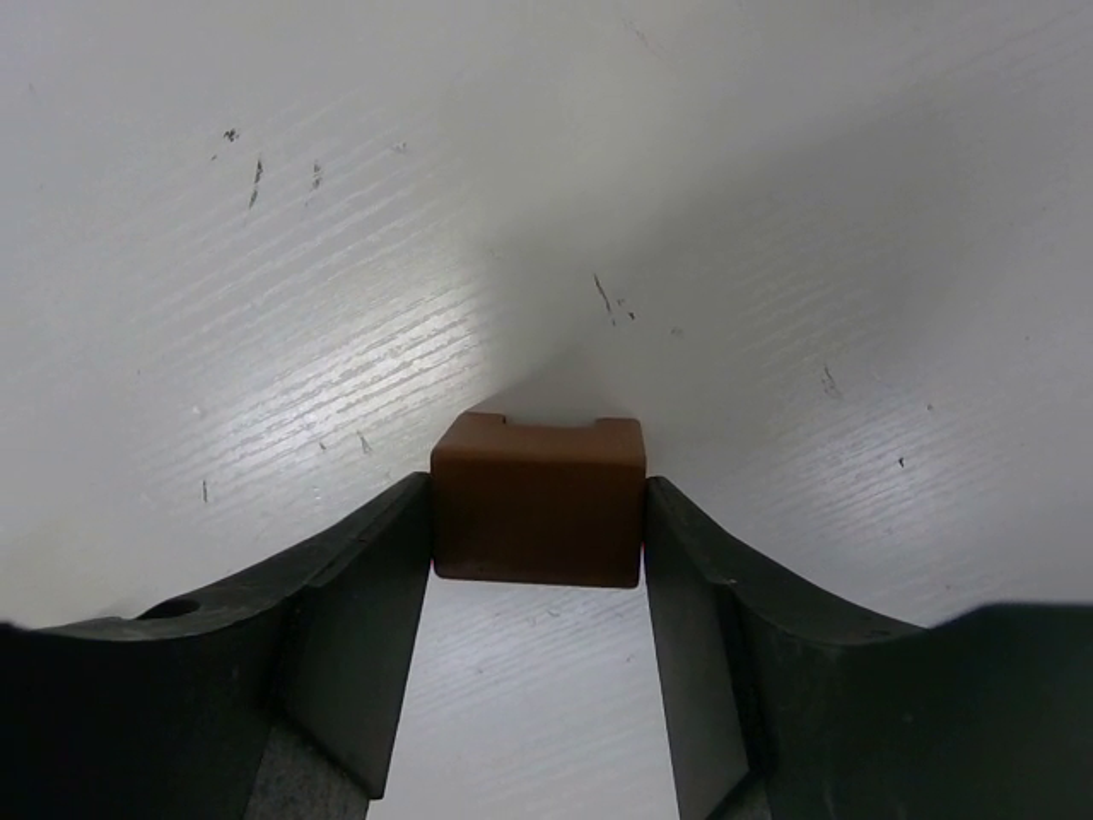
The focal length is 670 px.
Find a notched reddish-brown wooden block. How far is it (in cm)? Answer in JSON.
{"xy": [537, 504], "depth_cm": 13.3}
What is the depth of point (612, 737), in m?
0.185
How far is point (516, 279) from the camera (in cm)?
15.6
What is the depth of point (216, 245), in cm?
15.8
